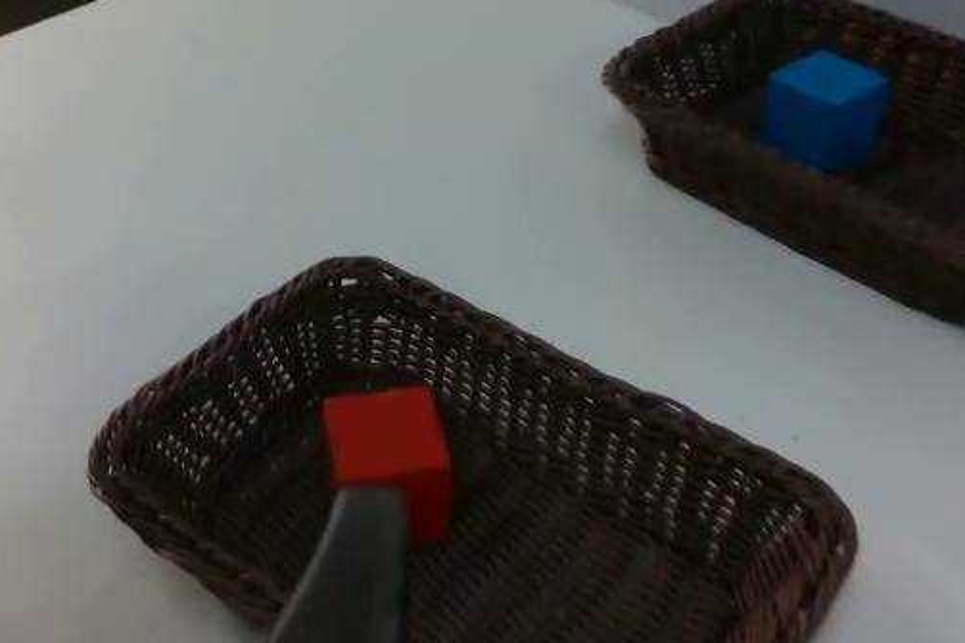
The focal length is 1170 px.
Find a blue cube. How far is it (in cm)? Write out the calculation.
Location: (827, 102)
Opposite edges: (770, 88), (879, 132)
Size in the image = √((879 − 770)² + (132 − 88)²) = 118 px
Real size ≈ 7.1 cm
Depth = focal length × real size ÷ size in the image = 1170 × 7.1 ÷ 118 = 70.4 cm
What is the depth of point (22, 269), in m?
0.719
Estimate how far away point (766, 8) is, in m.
0.793
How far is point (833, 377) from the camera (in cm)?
61.3
